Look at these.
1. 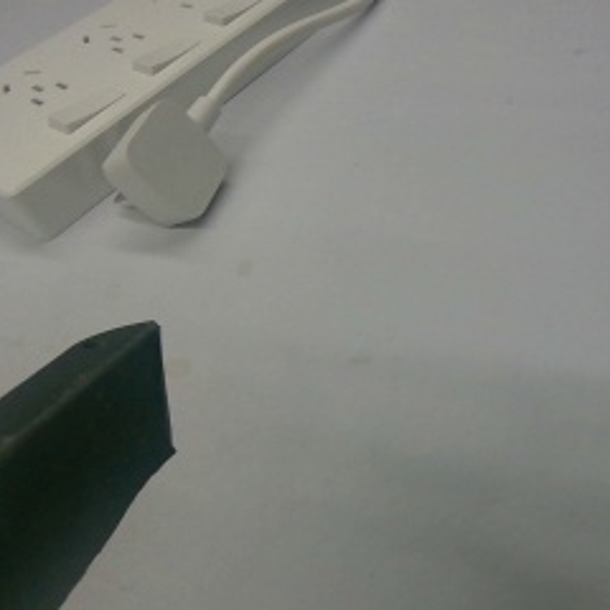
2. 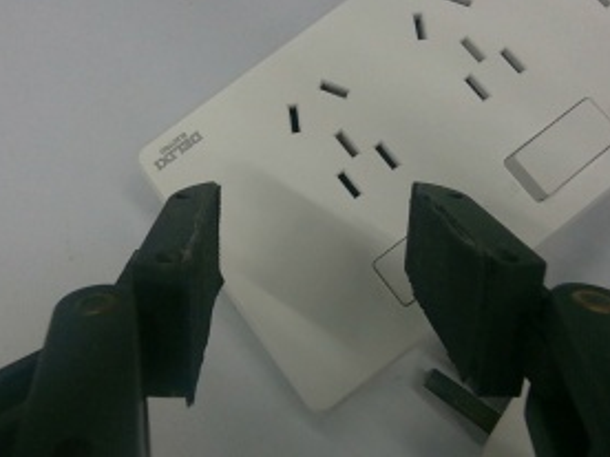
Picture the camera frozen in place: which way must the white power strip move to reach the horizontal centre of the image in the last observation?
Left.
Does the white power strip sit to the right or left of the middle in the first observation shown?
Left.
